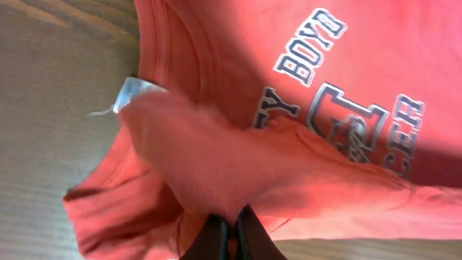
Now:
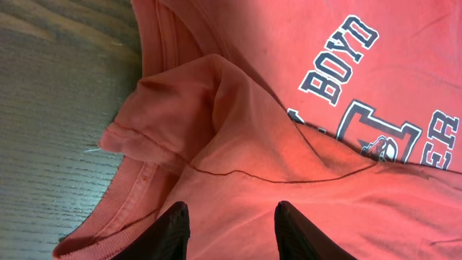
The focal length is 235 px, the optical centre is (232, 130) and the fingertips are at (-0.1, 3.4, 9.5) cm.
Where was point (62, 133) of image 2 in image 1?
[78, 105]
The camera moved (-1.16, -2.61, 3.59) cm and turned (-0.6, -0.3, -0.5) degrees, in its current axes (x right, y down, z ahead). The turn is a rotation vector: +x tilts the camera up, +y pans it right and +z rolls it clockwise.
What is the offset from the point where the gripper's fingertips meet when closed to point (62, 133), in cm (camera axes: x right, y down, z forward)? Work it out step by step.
In image 1: (78, 105)
Lens distortion: small
Without the rotation = (78, 105) rotated by (0.6, 0.3, 0.5) degrees = (80, 101)
Parallax in y = 101 − 133 = -32 px
Pixels from centre = 101 − 130 = -29 px
Depth = (focal length × move down − pixels from centre × move ahead) / parallax = (235 × (-2.61) − (-29) × 3.59) / (-32) = (-613.35 − (-104.11)) / (-32) = -509.24 / (-32) = 15.9 cm
Right of the camera ≈ -11.7 cm
Down from the camera ≈ 0.2 cm
Offset = (right, down, depth) − fingertips = (-11.7, 0.2, 15.9) − (-0.1, 3.4, 9.5) = (-11.6, -3.2, 6.4) cm
If I closed now, would that point be between the fingertips? no
